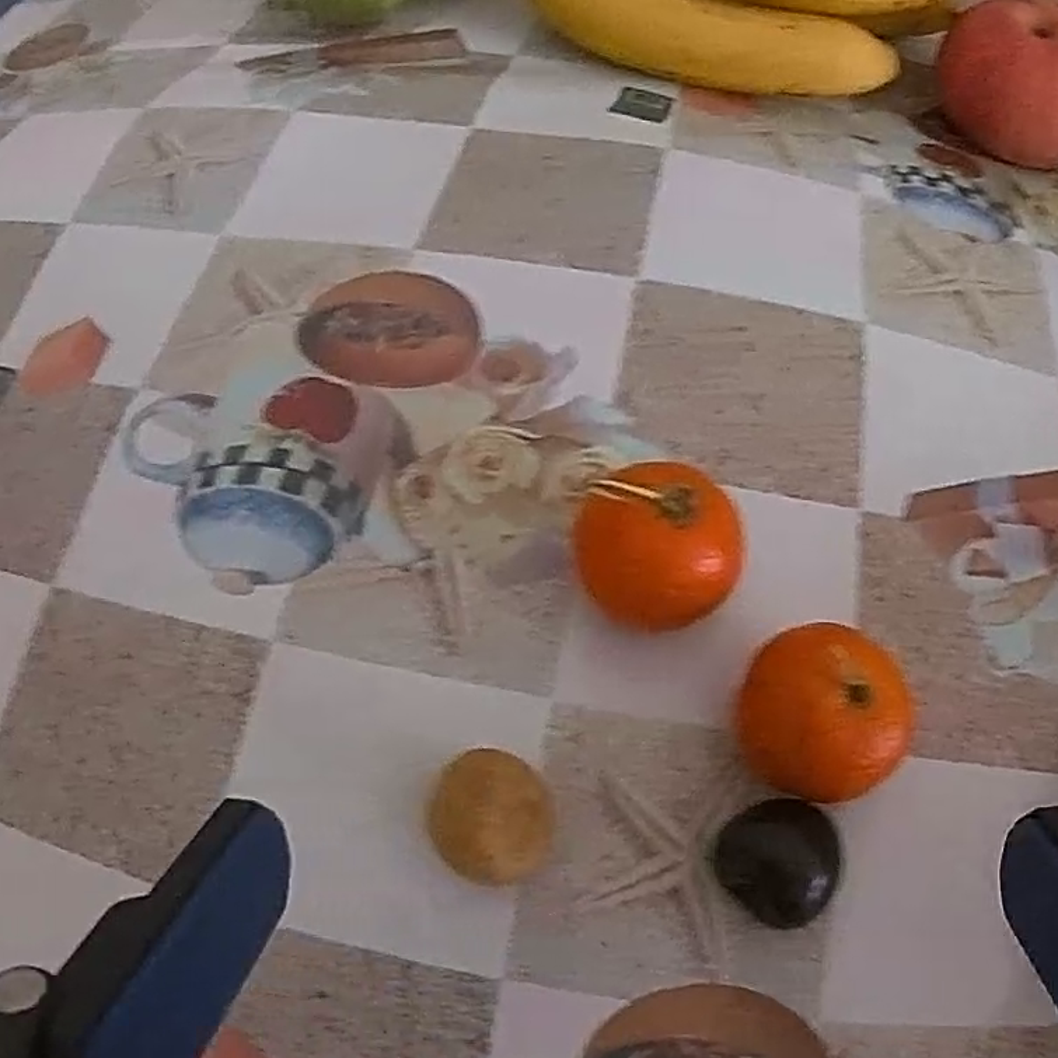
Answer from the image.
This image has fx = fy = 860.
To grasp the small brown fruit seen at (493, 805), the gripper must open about 2.3 centimetres.
